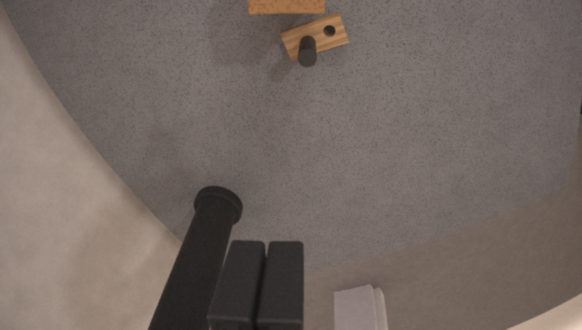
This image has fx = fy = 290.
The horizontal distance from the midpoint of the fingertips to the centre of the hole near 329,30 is 3.5 centimeters.
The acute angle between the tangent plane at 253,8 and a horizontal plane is 0°.
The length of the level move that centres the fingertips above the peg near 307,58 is 0.9 centimeters.
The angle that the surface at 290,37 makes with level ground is 0°.
